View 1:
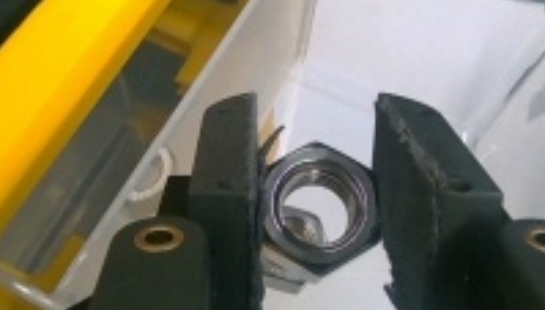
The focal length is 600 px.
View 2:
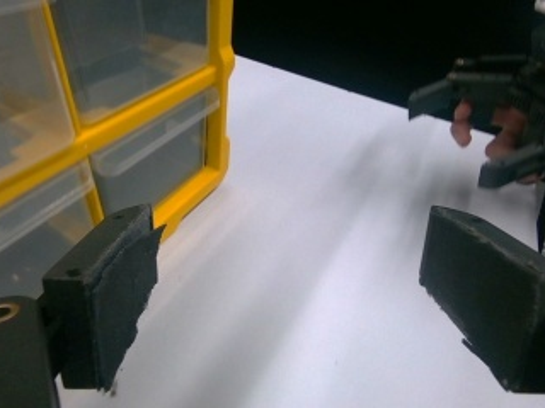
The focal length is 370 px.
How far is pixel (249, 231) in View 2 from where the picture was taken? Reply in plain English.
Relative to the camera, pixel (249, 231) in View 2 sits at a depth of 32.0 cm.
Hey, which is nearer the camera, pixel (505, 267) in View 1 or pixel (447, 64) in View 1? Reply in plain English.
Measured from the camera, the closer of pixel (505, 267) in View 1 and pixel (447, 64) in View 1 is pixel (505, 267) in View 1.
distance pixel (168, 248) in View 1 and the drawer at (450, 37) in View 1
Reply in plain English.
The drawer at (450, 37) in View 1 lies at a distance from pixel (168, 248) in View 1 of about 12.7 cm.
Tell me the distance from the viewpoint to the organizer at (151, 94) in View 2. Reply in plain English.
The organizer at (151, 94) in View 2 is at a depth of 22.8 cm.
